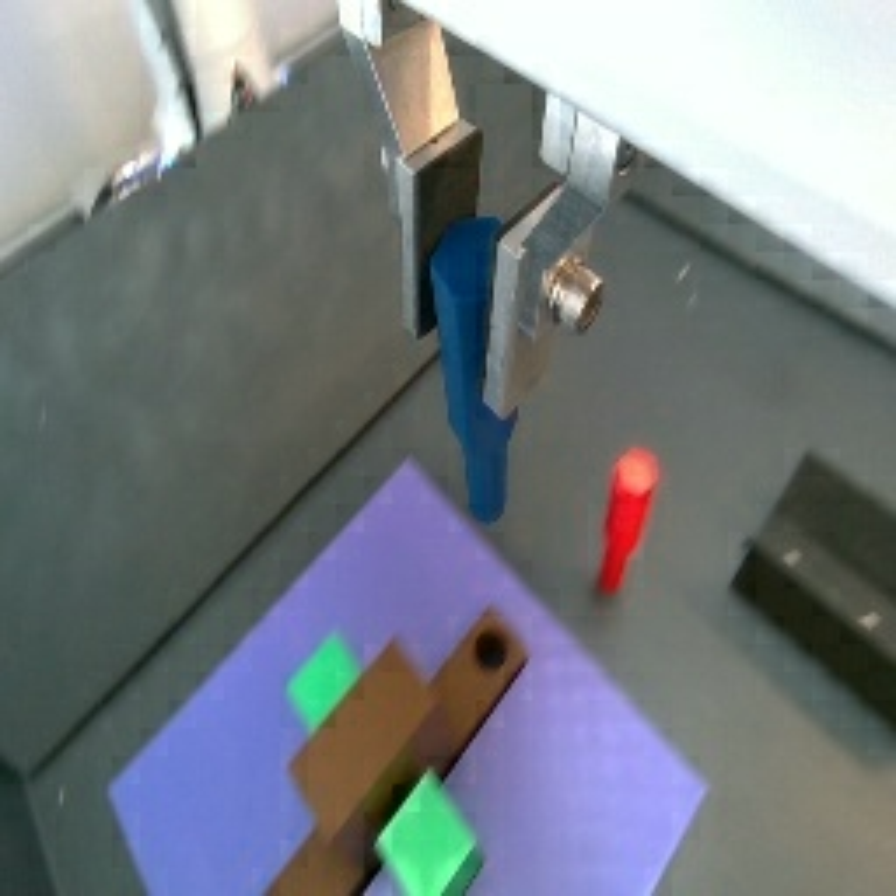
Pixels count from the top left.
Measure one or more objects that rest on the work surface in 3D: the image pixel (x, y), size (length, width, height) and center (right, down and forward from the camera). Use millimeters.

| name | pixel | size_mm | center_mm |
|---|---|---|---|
| red peg | [635, 477] | [24, 23, 101] | [110, 41, 351] |

